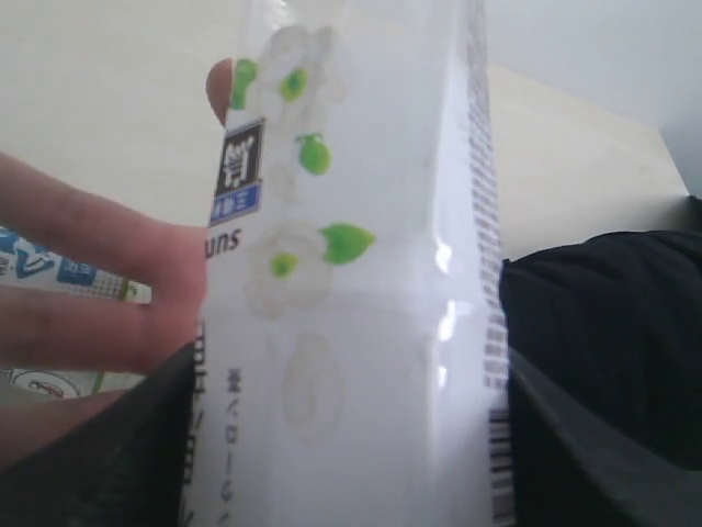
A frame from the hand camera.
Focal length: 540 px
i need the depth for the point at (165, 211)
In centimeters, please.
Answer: About 28.3cm
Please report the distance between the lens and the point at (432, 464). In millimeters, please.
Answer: About 73mm
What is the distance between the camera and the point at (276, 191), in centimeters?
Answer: About 9.0cm
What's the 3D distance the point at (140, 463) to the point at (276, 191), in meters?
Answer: About 0.045m
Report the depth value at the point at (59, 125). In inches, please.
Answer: About 10.9in
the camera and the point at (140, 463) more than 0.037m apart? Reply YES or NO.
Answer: YES
